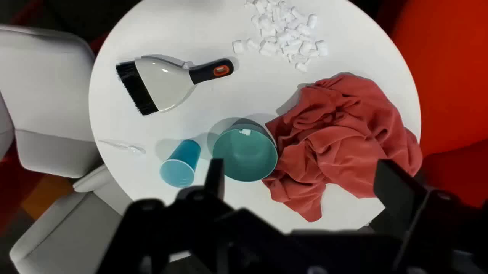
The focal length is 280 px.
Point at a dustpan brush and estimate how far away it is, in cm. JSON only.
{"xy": [167, 82], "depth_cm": 67.3}
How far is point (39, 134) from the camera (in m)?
1.18
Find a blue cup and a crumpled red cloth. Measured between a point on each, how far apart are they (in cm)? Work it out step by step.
Blue cup: at (182, 161), depth ≈ 69.9 cm
Crumpled red cloth: at (339, 133), depth ≈ 62.9 cm
Gap across the image ≈ 37.4 cm
Depth gap = 69.9 − 62.9 = 7.0 cm
Straight-line distance = √(gap across the image² + depth gap²) = √(37.4² + 7.0²) = 38.0 cm
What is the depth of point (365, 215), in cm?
86.0
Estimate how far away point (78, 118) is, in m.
1.10
